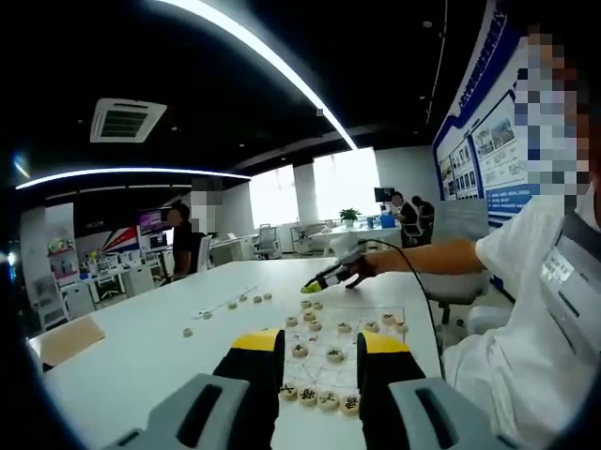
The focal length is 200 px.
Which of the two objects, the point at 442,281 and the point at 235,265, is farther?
the point at 235,265

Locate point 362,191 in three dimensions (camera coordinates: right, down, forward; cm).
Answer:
(115.9, -123.4, 463.4)

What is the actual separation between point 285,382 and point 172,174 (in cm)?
581.7

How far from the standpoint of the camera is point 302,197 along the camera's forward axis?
17.142ft

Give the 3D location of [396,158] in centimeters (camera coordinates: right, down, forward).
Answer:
(200.9, -203.9, 424.7)

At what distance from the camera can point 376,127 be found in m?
3.497

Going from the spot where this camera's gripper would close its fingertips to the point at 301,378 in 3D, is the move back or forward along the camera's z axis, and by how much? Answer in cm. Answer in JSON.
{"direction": "forward", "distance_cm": 11.4}

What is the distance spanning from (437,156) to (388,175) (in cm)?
132.8

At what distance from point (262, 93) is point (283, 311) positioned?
2963mm

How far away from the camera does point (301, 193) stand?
5224 millimetres

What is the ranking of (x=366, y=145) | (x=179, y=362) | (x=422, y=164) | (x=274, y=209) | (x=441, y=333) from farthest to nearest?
1. (x=274, y=209)
2. (x=366, y=145)
3. (x=422, y=164)
4. (x=441, y=333)
5. (x=179, y=362)

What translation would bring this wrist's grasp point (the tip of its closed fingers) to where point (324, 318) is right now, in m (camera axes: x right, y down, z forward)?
(0.025, 0.119, 0.297)

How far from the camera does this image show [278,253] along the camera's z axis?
183.68 inches

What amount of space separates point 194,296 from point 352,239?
24.01 inches

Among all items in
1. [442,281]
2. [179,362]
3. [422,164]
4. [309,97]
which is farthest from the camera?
[422,164]

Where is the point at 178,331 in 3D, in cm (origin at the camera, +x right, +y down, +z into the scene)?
(-34.3, 22.5, 38.0)

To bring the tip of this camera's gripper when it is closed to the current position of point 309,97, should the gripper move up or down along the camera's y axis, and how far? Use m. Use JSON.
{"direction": "up", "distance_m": 1.878}

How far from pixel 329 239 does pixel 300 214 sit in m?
2.966

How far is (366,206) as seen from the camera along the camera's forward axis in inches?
182.43

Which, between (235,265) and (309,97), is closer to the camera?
(235,265)

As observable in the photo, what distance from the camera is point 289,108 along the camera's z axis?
2.768m

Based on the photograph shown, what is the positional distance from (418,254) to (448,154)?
11.715 ft

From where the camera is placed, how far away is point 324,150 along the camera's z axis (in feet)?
15.559

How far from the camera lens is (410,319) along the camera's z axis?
348mm

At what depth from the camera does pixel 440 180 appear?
3.627 m

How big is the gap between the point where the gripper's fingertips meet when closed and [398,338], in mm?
258

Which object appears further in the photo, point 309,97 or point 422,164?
point 422,164
